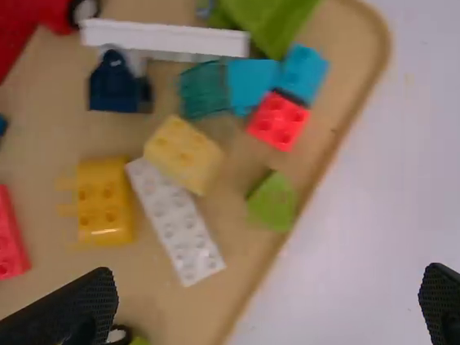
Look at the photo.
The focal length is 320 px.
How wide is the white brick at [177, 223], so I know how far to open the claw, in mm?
approx. 34mm

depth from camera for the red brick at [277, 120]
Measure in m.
approx. 0.213m

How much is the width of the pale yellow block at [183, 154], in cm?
approx. 5.1cm

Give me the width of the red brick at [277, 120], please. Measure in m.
approx. 0.033m

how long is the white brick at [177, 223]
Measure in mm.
approx. 97mm

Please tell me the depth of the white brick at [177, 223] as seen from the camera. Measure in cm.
approx. 22.7cm

